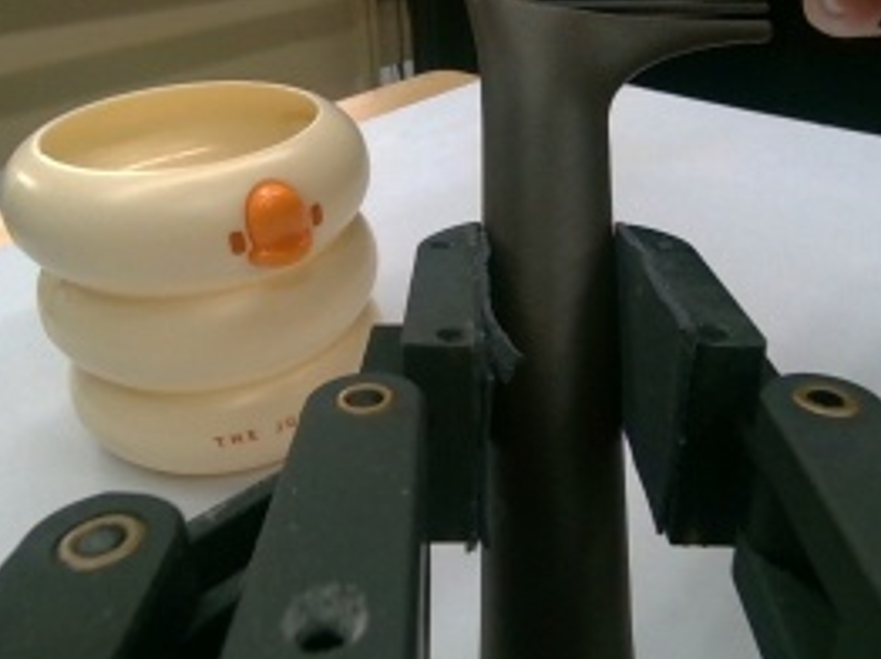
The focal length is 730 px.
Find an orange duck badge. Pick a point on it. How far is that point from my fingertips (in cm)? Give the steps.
Where the fingertips would meet: at (540, 321), depth ≈ 11.2 cm
Orange duck badge: at (274, 223), depth ≈ 18.0 cm
Forward = object depth - fingertip depth = 18.0 - 11.2 = 6.8 cm
Right of the fingertips ≈ -5.9 cm
Down from the fingertips ≈ -2.0 cm
Straight-line distance = √(forward² + right² + down²) = √(6.8² + (-5.9)² + (-2.0)²) = 9.2 cm
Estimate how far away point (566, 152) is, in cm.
9.0
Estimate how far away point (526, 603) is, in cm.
8.3
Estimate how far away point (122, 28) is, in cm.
139.5
